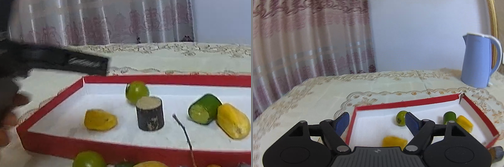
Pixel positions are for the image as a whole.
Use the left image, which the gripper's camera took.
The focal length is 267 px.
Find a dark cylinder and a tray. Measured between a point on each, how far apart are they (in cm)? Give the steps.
Dark cylinder: at (149, 115), depth ≈ 32.3 cm
Tray: at (152, 151), depth ≈ 25.0 cm
Offset across the image ≈ 3.3 cm
Depth offset = 32.3 − 25.0 = 7.3 cm
Total distance = √(offset across the image² + depth offset²) = √(3.3² + 7.3²) = 8.0 cm
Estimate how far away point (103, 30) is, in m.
1.15
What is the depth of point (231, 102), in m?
0.38
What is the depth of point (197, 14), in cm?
140.7
